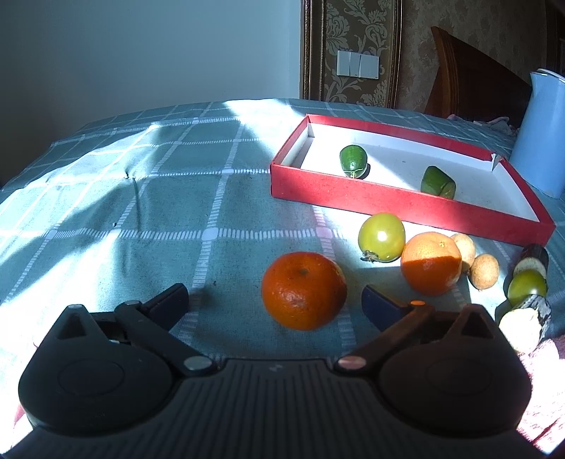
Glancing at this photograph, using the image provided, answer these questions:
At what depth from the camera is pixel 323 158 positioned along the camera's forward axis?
0.313 metres

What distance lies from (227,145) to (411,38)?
1007mm

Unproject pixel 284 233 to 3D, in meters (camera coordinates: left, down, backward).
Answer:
(-0.008, 0.008, -0.205)

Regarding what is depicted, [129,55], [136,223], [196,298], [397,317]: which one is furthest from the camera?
[129,55]

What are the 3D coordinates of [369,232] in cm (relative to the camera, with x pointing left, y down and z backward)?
(-6.3, 0.6, -16.9)

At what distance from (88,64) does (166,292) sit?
891 mm

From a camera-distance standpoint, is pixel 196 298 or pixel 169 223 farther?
pixel 169 223

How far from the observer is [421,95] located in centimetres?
95.0

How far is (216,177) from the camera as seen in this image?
277 mm

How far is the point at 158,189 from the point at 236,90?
65.2cm

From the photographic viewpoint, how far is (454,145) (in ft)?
1.038

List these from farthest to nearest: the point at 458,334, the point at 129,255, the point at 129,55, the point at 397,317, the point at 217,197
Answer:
the point at 129,55 → the point at 217,197 → the point at 129,255 → the point at 397,317 → the point at 458,334

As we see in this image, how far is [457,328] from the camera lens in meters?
0.067

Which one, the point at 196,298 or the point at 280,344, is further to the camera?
the point at 196,298

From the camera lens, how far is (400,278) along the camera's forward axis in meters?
0.168

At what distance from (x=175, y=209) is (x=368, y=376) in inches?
8.56

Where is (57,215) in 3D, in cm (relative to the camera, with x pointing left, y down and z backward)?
(24.5, -0.8, -22.2)

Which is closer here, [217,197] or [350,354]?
[350,354]

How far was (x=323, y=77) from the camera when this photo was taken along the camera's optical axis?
2.495 feet

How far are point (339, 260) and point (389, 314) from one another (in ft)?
0.265

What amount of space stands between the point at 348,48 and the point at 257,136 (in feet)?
2.057

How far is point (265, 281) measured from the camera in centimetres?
13.7

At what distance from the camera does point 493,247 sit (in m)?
0.188
